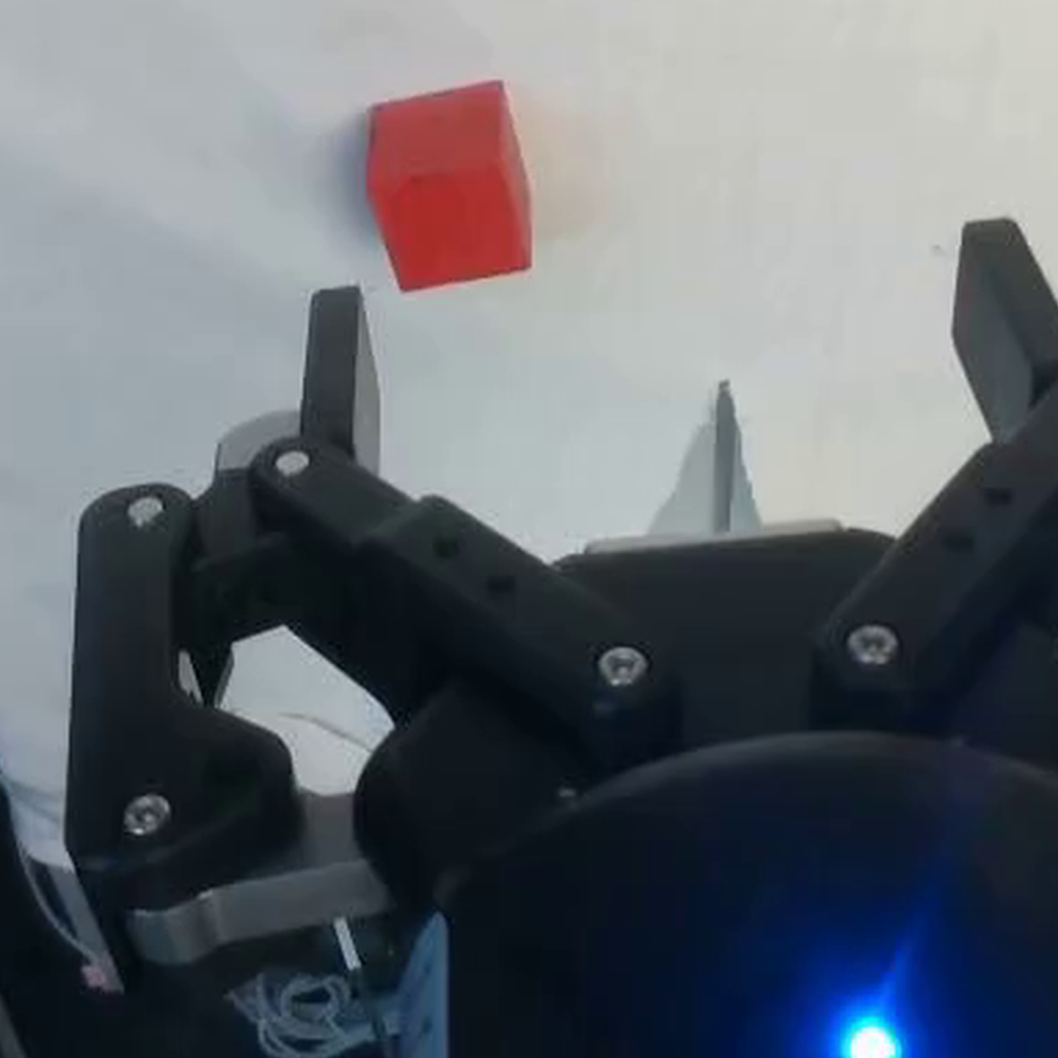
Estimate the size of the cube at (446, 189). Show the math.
Physical span: about 6.8 cm
Edges: (428, 95), (465, 281)
Apparent span = sqrt((465 - 428)^2 + (281 - 95)^2) = 190 px
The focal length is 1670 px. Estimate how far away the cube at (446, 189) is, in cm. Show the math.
Depth = focal length * physical span / apparent span = 1670 * 6.8 / 190 = 59.8 cm
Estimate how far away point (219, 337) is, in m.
0.691
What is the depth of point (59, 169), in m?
0.633
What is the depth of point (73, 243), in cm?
65.8
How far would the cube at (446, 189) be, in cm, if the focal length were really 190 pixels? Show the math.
Depth = focal length * physical span / apparent span = 190 * 6.8 / 190 = 6.8 cm
